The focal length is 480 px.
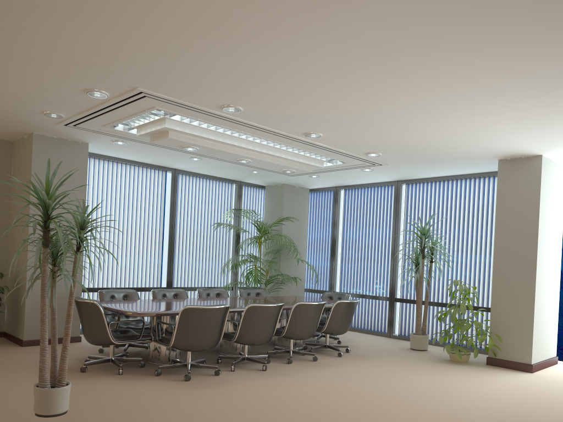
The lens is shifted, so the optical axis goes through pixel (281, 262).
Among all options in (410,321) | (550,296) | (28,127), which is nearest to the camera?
(28,127)

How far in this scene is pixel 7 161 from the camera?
7.47m

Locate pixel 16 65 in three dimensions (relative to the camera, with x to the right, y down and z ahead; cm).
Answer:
(-238, -177, 436)

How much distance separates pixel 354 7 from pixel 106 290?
523cm

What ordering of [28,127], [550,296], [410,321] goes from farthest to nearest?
1. [410,321]
2. [550,296]
3. [28,127]

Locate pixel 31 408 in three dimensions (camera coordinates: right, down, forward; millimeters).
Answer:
(-2188, 1279, 4246)

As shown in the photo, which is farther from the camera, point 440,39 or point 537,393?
point 537,393

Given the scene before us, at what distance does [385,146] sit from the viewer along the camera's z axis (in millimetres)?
6721

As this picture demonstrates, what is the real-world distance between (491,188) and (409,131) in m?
3.05

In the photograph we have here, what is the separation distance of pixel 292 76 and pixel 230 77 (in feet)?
1.89

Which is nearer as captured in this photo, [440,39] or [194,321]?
[440,39]

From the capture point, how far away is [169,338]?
5.68 metres

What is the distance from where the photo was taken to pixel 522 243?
6.90m

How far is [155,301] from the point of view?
22.0ft

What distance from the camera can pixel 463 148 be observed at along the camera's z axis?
6.60 meters

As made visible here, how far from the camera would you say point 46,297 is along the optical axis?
11.4 ft

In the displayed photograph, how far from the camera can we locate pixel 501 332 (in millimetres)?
7060

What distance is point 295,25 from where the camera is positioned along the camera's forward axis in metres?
3.37

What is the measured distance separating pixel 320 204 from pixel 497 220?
441 centimetres

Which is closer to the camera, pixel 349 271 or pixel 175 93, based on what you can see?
pixel 175 93

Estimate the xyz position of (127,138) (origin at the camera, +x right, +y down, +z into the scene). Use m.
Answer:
(-2.20, -1.77, 6.90)

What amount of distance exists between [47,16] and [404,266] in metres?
7.41

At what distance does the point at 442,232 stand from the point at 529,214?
205 cm
